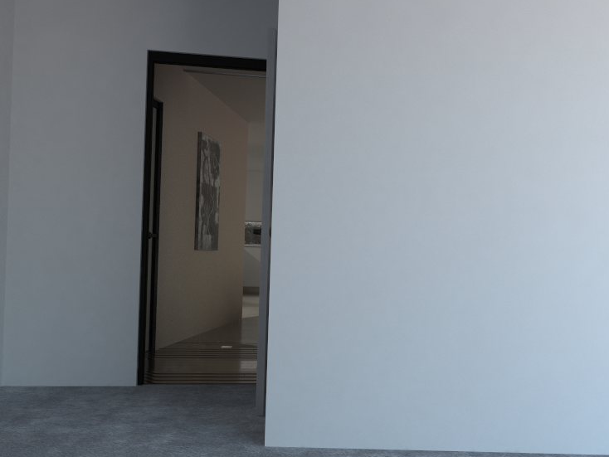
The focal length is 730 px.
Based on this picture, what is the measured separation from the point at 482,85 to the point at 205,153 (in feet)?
15.7

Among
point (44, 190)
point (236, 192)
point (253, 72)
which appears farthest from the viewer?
point (236, 192)

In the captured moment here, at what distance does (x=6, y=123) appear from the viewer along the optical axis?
4698 mm

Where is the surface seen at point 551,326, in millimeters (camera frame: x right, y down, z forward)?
(1087, 433, 3103)

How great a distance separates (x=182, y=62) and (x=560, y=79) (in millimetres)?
2561

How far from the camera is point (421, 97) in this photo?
322 cm

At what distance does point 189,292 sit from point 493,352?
4612 mm

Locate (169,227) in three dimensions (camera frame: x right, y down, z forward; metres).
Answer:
(-1.16, 0.00, 6.71)

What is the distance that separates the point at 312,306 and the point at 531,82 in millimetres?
1394

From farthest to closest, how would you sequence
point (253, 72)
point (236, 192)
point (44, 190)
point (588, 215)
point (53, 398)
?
1. point (236, 192)
2. point (253, 72)
3. point (44, 190)
4. point (53, 398)
5. point (588, 215)

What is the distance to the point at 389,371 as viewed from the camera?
3196mm

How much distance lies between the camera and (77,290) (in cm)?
475

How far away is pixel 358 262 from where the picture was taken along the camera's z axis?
3.23m

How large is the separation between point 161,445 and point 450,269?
148 centimetres

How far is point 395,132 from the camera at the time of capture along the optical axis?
3.23 meters

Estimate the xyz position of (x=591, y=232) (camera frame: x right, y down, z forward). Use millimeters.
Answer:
(1270, 15, 3094)

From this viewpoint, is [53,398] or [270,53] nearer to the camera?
[270,53]

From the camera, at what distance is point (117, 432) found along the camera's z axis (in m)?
3.54

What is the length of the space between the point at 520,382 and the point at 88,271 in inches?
111

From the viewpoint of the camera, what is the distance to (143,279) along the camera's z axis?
15.7ft

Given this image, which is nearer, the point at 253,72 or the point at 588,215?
the point at 588,215

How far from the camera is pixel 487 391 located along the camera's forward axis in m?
3.13
